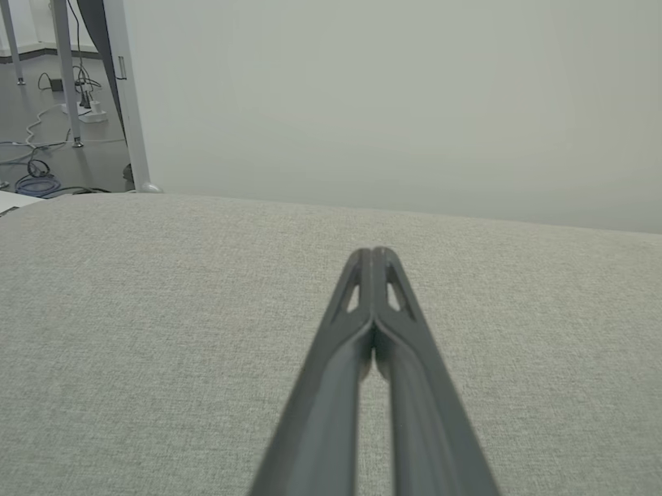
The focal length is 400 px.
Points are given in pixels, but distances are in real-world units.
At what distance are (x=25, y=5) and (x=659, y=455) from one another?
3660 millimetres

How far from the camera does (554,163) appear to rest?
0.628 meters

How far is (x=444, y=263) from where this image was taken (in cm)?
35.8

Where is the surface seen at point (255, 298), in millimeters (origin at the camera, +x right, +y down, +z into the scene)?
(-56, 38, 304)

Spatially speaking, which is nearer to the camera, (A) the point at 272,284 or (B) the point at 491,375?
(B) the point at 491,375

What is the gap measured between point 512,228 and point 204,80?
1.633 ft

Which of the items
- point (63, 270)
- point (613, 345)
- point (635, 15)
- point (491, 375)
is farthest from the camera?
point (635, 15)

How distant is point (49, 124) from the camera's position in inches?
65.76

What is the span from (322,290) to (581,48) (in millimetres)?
531

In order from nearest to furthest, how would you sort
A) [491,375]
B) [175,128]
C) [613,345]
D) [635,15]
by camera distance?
1. [491,375]
2. [613,345]
3. [635,15]
4. [175,128]

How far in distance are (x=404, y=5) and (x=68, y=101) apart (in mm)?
1369

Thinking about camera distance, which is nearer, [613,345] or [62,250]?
[613,345]

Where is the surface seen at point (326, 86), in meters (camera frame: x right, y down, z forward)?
(-0.007, -0.248, 0.597)

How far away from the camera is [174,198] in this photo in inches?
18.10

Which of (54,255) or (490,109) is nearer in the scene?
(54,255)

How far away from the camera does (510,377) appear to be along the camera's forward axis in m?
0.254

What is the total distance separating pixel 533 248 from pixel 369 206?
0.344m

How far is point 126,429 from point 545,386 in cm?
25.0

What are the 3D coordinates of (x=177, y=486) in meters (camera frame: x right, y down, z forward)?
(-0.074, 0.115, 0.197)

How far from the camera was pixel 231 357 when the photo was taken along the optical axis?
0.258 m

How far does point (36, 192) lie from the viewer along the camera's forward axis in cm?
117.4

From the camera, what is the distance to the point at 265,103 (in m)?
0.621

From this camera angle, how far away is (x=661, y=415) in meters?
0.235
